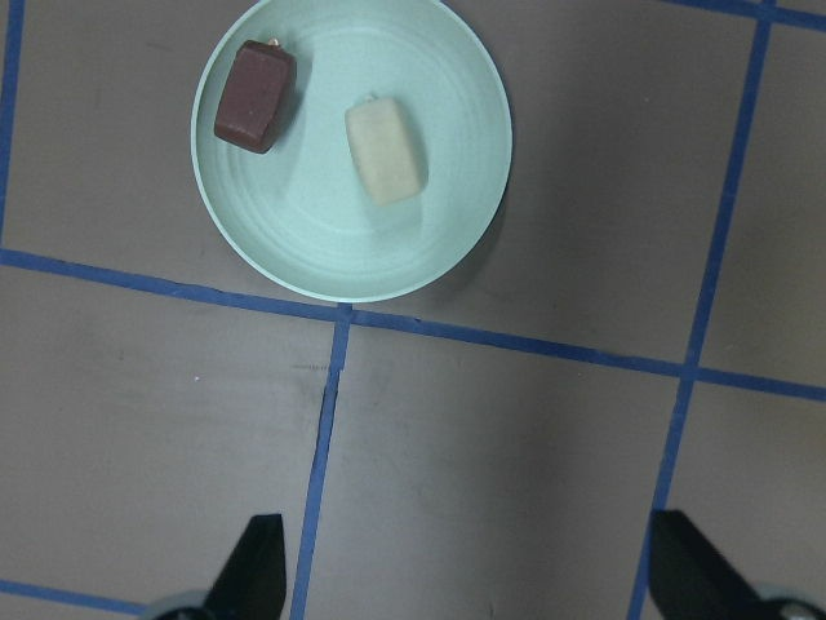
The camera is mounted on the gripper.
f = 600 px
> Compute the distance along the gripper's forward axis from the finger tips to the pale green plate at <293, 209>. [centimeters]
24.8 centimeters
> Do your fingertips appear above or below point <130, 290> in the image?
below
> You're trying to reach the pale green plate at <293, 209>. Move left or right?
left
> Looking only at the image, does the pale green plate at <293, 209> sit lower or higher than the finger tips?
higher
